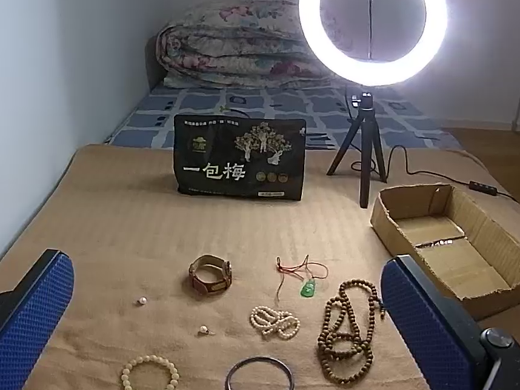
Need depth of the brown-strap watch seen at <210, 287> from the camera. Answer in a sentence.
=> The brown-strap watch seen at <210, 287> appears at a camera distance of 0.452 m.
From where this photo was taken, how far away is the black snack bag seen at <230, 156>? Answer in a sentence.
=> The camera depth at the black snack bag seen at <230, 156> is 0.660 m.
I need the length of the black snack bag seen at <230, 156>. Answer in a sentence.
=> Judging from the image, the black snack bag seen at <230, 156> is about 0.232 m long.
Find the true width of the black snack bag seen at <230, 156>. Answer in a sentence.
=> The true width of the black snack bag seen at <230, 156> is 0.141 m.
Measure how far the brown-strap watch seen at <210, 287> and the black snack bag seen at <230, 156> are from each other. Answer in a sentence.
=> Measured point to point, the brown-strap watch seen at <210, 287> and the black snack bag seen at <230, 156> are 0.266 m apart.
